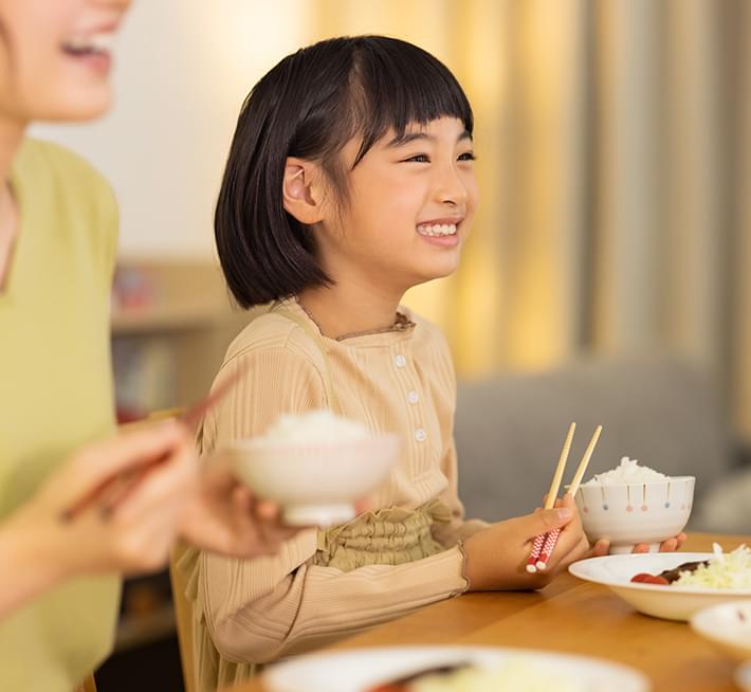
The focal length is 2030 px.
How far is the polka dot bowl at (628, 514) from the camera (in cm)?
164.7
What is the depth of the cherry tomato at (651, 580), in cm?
150.4
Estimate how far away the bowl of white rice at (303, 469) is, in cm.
129.7
